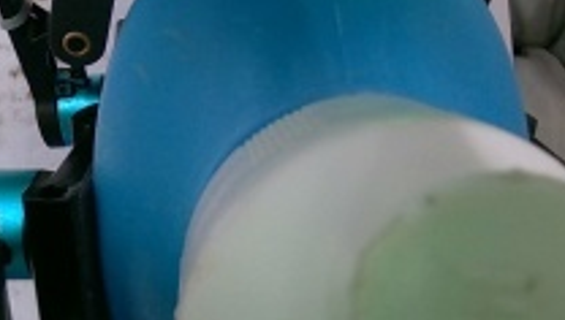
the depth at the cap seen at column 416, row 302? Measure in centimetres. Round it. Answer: 5 cm.
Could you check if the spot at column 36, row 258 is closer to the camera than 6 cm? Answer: No.
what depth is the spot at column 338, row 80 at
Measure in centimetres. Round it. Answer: 7 cm.
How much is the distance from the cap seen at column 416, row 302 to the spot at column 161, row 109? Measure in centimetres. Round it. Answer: 4 cm.
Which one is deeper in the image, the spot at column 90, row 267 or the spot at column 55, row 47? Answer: The spot at column 55, row 47.
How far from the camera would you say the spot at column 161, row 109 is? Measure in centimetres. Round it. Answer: 7 cm.
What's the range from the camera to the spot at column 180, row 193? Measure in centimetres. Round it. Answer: 7 cm.
